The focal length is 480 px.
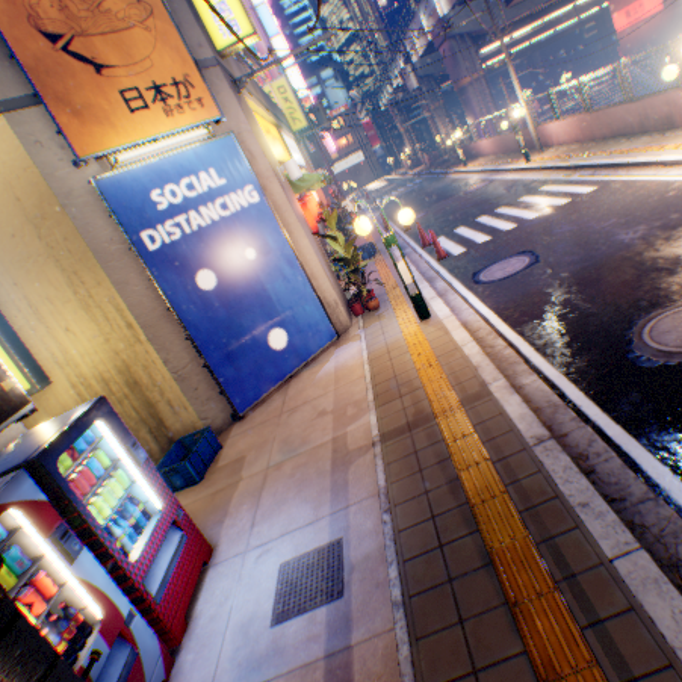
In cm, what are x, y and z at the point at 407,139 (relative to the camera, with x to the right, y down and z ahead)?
(958, -2880, 6707)

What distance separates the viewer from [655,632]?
2.66 m

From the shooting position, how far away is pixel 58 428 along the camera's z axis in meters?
4.33

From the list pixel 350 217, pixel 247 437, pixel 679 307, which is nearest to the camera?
pixel 679 307

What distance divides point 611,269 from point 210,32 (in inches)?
340

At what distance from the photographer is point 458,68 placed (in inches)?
1274

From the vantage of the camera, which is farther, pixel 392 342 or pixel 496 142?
pixel 496 142

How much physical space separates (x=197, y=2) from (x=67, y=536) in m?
9.68

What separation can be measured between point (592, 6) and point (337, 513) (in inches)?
2228

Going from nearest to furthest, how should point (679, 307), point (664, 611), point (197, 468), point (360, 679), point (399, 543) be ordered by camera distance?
point (664, 611) → point (360, 679) → point (399, 543) → point (679, 307) → point (197, 468)

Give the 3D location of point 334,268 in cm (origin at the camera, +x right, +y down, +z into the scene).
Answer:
(-12, -179, 1168)

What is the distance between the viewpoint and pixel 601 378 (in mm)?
5154

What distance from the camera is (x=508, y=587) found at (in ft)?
10.9

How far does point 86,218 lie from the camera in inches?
289

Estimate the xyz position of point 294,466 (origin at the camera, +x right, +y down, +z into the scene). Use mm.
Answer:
(-576, 1566, 6253)

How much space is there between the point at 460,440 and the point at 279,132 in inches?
616

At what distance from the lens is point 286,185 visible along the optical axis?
10611 millimetres

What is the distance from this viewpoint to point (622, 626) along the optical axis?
2.77 metres

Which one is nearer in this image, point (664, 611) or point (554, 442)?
point (664, 611)

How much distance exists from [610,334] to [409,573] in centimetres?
390

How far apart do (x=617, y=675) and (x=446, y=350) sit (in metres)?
4.86

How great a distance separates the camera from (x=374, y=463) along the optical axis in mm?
5440

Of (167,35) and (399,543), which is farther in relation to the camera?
(167,35)
